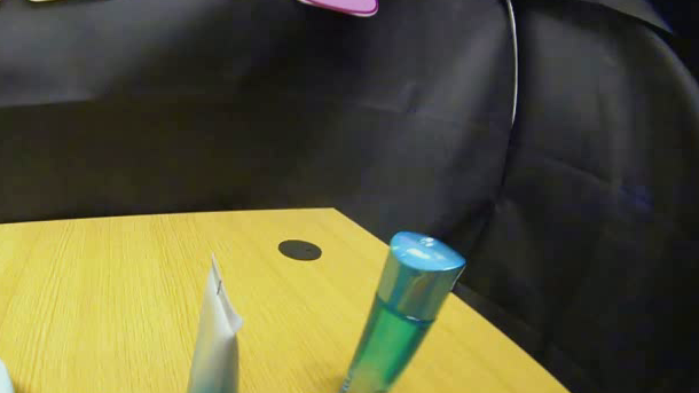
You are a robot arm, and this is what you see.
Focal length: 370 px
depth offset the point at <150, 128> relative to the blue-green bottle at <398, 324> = 0.227 m.
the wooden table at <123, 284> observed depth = 0.283 m.
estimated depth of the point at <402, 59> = 0.594 m.
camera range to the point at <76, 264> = 0.290 m.
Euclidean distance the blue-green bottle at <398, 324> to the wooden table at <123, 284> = 0.262 m.
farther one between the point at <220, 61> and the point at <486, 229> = The point at <486, 229>.
